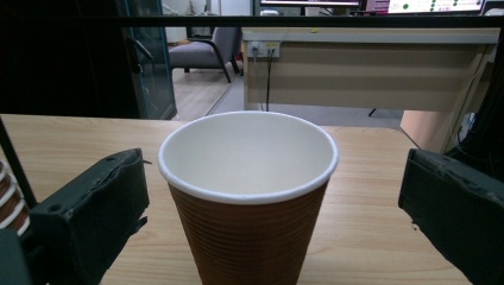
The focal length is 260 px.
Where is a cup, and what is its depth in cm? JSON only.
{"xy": [247, 162], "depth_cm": 17.0}
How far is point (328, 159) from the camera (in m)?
0.12
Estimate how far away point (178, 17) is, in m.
0.98
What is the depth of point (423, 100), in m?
1.38
